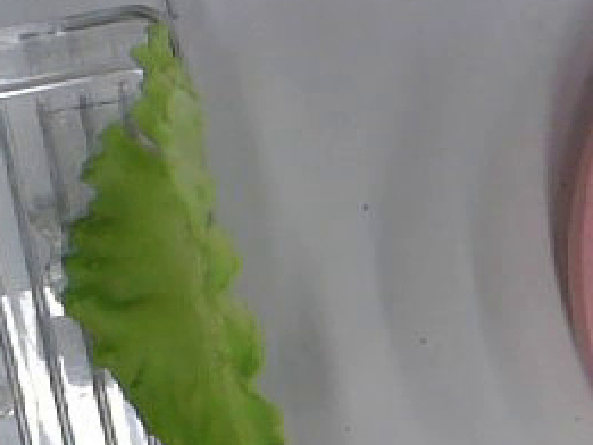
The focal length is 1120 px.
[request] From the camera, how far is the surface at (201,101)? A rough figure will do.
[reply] 0.30 meters
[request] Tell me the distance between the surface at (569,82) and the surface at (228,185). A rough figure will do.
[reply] 0.10 meters
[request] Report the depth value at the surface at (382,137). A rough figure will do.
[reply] 0.31 meters
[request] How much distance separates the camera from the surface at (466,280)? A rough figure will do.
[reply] 0.31 meters
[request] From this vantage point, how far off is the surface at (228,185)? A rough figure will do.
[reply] 0.30 meters
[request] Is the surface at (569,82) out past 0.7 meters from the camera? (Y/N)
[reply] N
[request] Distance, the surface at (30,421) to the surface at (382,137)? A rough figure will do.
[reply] 0.12 meters
